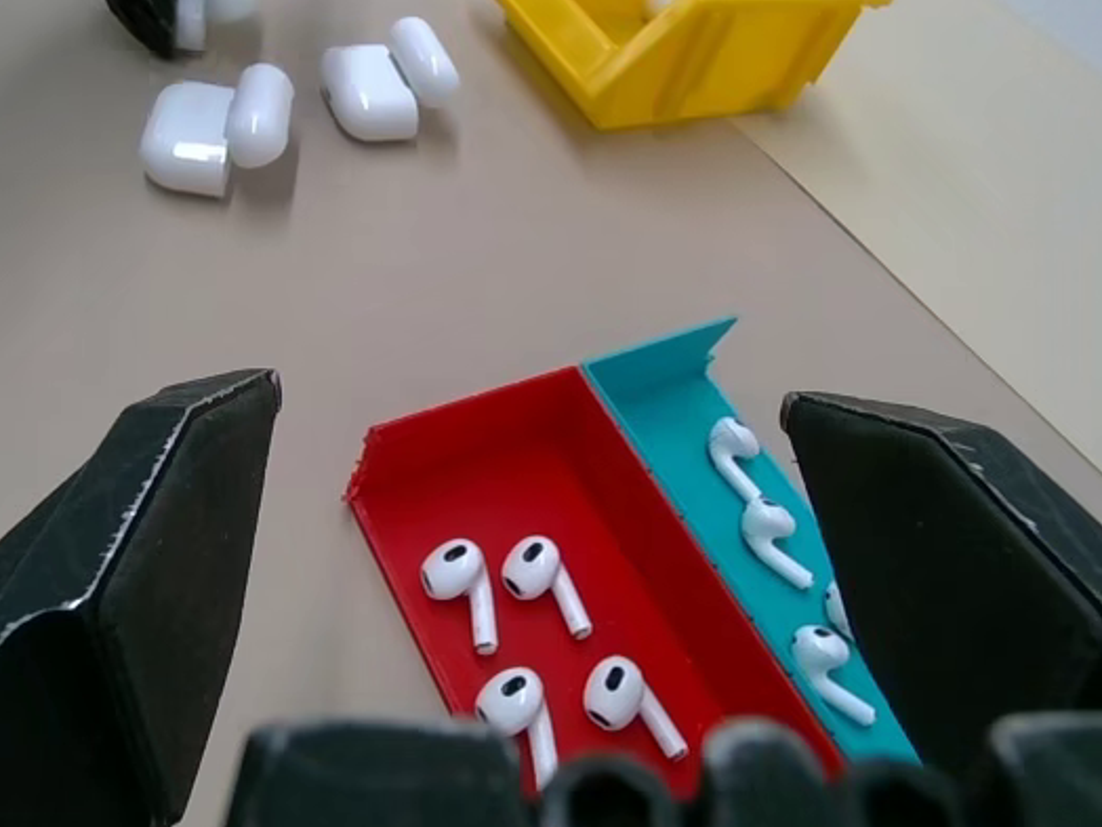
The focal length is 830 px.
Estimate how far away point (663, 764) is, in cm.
21.3
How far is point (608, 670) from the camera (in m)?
0.218
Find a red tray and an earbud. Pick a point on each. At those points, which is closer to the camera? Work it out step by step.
Red tray: pixel (497, 468), depth ≈ 25.8 cm
Earbud: pixel (619, 695), depth ≈ 21.3 cm
Comparison: 21.3 < 25.8
Answer: earbud
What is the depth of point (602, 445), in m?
0.251
